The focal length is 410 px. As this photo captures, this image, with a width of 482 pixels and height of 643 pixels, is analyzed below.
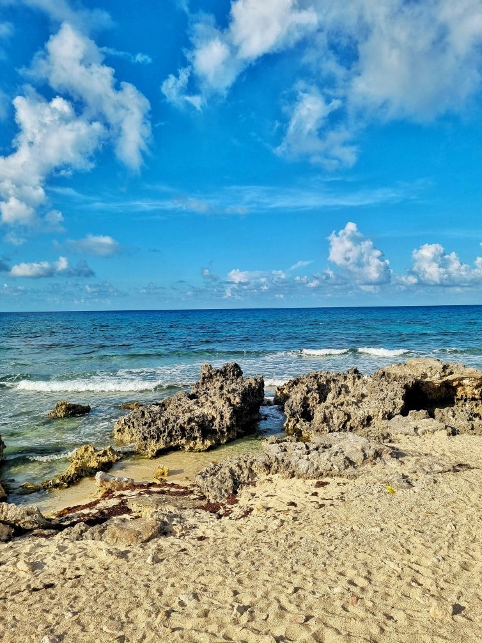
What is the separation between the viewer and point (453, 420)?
12.9 m

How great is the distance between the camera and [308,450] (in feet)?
32.8

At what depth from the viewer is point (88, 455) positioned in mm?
11215

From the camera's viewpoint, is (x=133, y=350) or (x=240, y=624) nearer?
(x=240, y=624)

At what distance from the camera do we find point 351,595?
16.4ft

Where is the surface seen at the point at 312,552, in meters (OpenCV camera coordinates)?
(1.07, 3.46, 6.07)

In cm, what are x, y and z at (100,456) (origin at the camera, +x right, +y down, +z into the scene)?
(-390, 375, 1127)

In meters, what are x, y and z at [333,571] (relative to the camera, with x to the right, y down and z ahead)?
(1.26, 3.42, 5.54)

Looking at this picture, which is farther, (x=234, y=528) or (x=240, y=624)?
(x=234, y=528)

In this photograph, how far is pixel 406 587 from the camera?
17.0ft

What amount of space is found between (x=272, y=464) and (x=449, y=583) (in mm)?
4745

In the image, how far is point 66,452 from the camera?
40.8 feet

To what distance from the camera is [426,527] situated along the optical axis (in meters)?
6.62

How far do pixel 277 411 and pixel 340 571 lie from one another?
1082cm

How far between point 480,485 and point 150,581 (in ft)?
21.8

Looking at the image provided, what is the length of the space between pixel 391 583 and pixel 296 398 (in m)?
9.22

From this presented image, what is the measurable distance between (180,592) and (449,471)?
6476mm

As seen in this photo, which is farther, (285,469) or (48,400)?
(48,400)

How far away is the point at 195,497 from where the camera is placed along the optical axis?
28.9 ft

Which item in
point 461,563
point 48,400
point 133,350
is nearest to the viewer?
point 461,563

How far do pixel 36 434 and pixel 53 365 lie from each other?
16819 mm

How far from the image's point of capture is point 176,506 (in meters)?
8.19

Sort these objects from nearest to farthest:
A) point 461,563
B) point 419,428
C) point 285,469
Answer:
point 461,563 < point 285,469 < point 419,428
